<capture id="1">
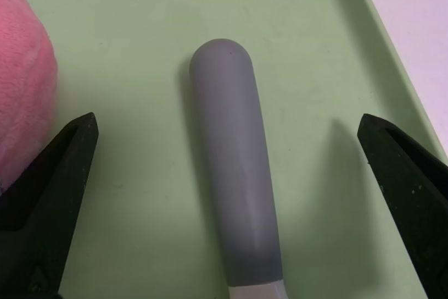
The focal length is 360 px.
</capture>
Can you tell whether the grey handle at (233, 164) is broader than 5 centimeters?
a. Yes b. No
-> b.
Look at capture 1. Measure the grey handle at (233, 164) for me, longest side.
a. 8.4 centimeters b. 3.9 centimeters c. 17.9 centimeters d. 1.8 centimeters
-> a.
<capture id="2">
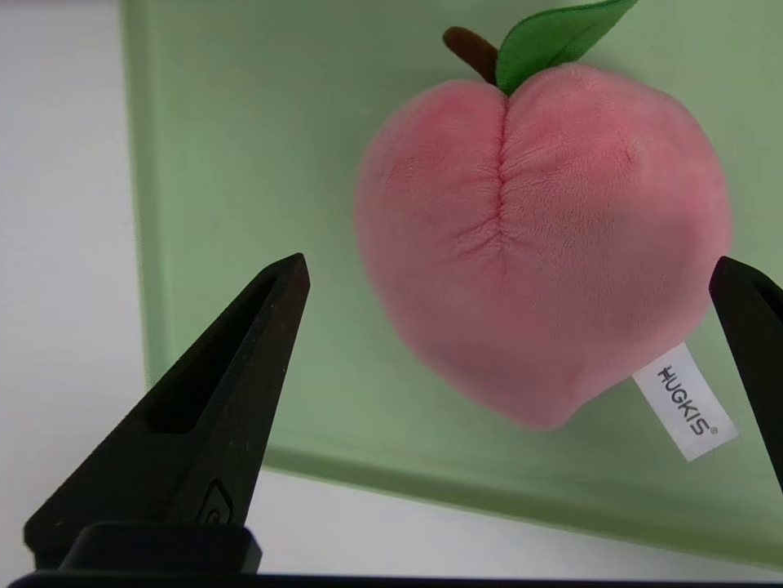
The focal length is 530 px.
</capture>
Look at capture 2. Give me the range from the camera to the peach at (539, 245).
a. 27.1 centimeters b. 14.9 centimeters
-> b.
